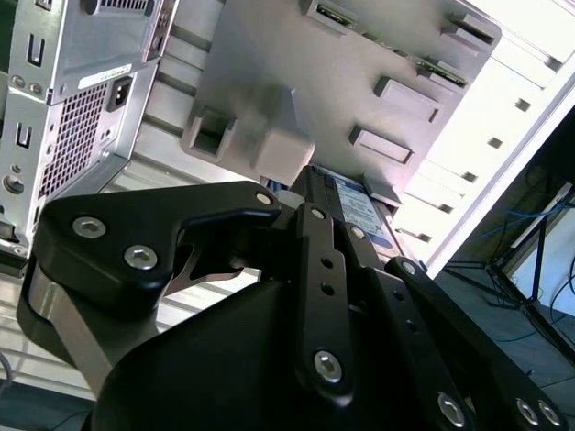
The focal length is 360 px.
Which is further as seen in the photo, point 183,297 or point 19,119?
point 183,297

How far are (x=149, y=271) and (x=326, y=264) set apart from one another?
0.046 m

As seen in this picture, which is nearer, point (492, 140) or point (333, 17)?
point (333, 17)

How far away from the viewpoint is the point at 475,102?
330 mm

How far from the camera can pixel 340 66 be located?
0.304 metres

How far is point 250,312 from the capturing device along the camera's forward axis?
3.11 inches

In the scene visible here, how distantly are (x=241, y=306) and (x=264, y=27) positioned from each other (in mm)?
270

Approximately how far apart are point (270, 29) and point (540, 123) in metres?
0.269

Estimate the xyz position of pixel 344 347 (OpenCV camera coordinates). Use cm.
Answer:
(1.1, 2.6, 7.0)

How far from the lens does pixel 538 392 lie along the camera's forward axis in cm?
8.5

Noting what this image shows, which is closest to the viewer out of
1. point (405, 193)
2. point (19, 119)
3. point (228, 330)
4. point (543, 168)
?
point (228, 330)

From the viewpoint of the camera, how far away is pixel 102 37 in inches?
6.82

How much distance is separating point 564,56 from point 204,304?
439mm

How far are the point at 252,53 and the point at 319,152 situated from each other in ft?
0.343

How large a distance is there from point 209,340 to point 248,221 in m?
0.049

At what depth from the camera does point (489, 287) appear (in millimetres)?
1333

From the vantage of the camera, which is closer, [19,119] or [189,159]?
[19,119]

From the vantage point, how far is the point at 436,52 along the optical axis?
301mm

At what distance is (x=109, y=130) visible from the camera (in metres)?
0.293

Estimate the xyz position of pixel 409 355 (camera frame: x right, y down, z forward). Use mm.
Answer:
(25, 29, 75)

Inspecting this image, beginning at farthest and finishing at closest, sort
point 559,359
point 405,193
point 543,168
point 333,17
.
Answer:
point 559,359, point 543,168, point 405,193, point 333,17

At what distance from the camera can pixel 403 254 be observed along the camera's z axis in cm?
24.4

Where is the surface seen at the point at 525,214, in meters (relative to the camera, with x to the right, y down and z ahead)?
(0.855, -0.005, 1.291)
